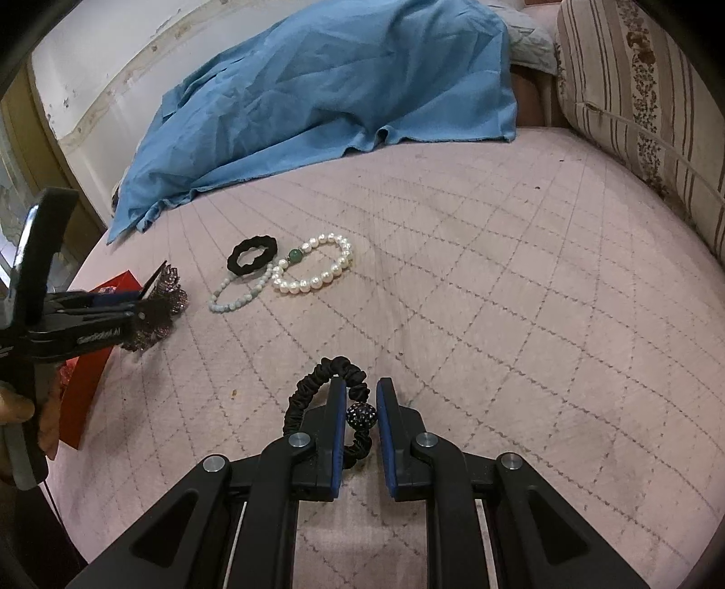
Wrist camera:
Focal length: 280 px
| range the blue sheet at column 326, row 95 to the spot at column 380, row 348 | 44.1 centimetres |
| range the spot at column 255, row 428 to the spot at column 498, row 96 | 54.4 centimetres |
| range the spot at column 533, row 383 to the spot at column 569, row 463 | 4.8 centimetres |
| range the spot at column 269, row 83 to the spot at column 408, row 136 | 27.2 centimetres |
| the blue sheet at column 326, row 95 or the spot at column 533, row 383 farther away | the blue sheet at column 326, row 95 |
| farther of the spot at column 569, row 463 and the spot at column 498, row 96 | the spot at column 498, row 96 |
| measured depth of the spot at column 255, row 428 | 14.5 centimetres |
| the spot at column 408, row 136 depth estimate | 38.2 centimetres |
